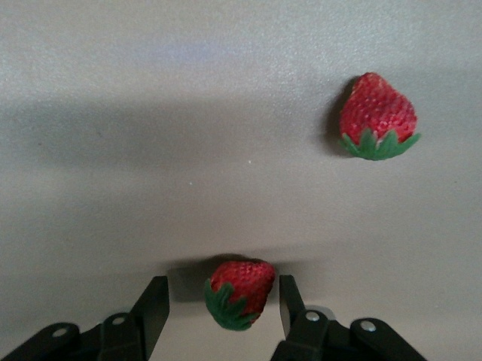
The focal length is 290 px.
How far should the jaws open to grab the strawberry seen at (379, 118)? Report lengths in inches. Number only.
1.2
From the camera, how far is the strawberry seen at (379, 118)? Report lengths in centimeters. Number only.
11.3
